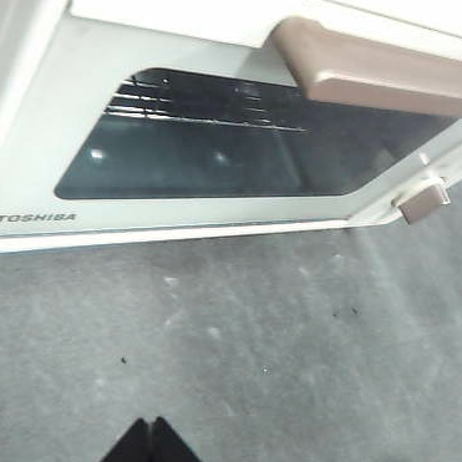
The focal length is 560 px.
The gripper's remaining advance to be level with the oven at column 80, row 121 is 117mm.
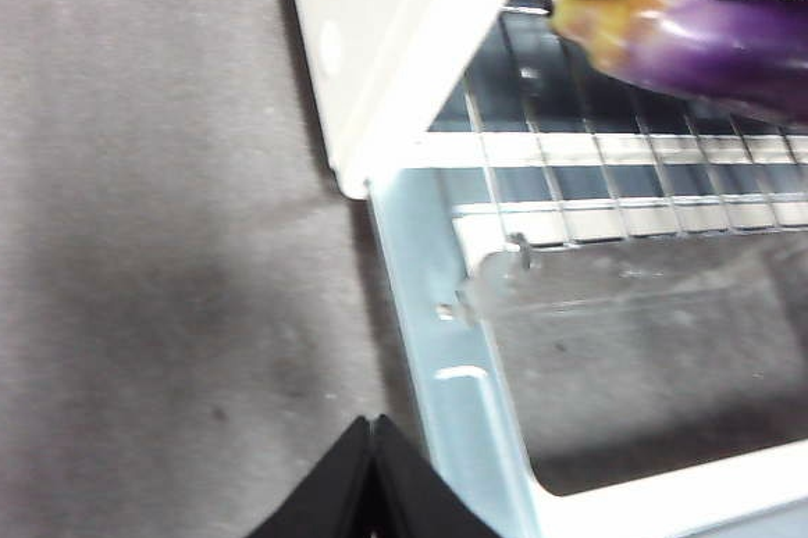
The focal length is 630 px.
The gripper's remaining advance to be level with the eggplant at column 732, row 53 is 148mm.
